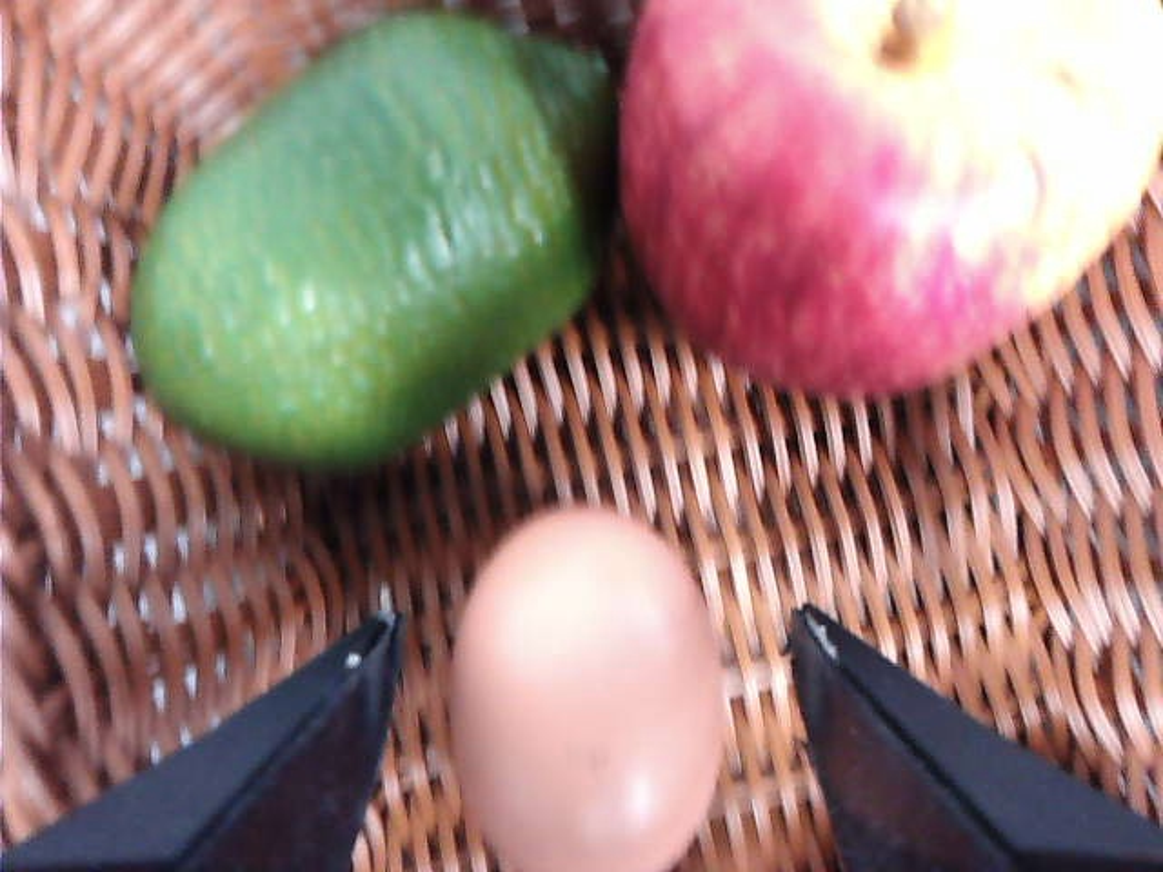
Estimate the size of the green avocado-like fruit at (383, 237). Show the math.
True span ≈ 8.6 cm
Edges: (172, 416), (599, 56)
Span in pixels = sqrt((599 - 172)^2 + (416 - 56)^2) = 559 px
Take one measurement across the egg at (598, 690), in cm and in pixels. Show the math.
True span ≈ 4.2 cm
Edges: (451, 690), (722, 690)
Span in pixels = 722 - 451 = 271 px
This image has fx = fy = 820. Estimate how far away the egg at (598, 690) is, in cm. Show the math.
Distance = focal length * true span / span in pixels = 820 * 4.2 / 271 = 12.7 cm
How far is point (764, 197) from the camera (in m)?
0.096
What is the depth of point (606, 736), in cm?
11.8
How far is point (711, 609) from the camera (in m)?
0.156
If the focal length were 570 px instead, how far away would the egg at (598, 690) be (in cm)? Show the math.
Distance = focal length * true span / span in pixels = 570 * 4.2 / 271 = 8.8 cm
